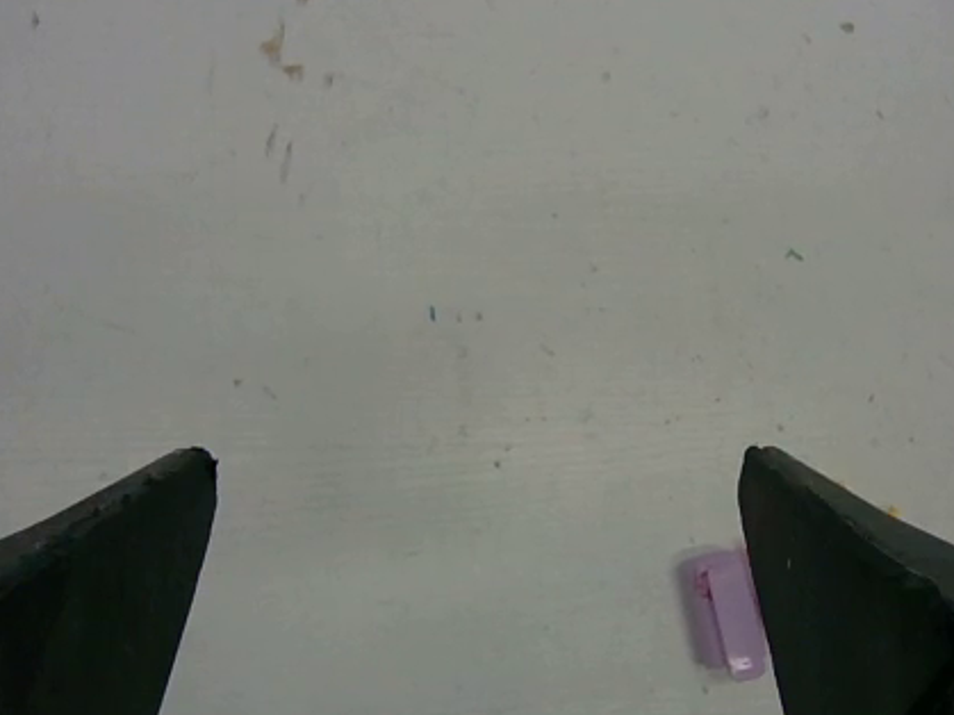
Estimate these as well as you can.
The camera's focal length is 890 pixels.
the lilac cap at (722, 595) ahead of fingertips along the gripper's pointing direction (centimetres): 5.9
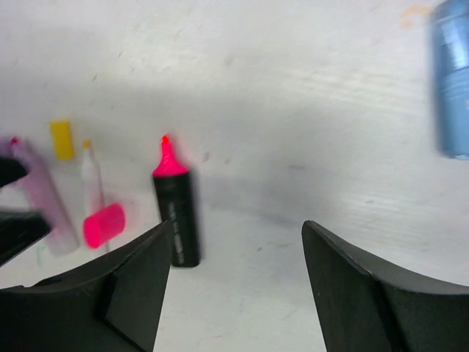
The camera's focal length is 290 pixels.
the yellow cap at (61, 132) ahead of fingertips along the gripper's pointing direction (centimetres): 8.5
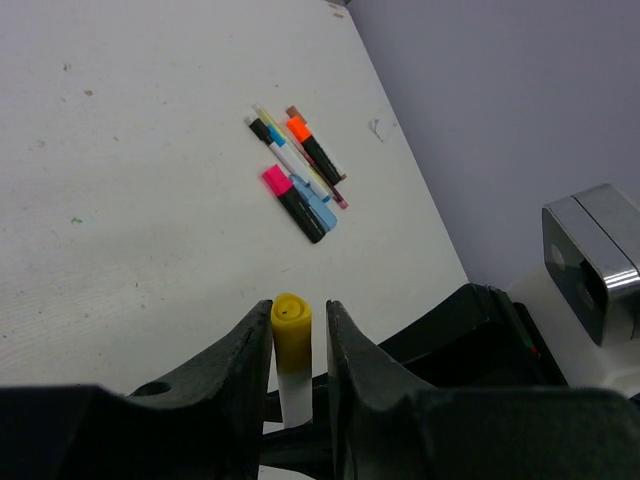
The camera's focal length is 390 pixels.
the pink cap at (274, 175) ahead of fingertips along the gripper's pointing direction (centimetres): 28.2
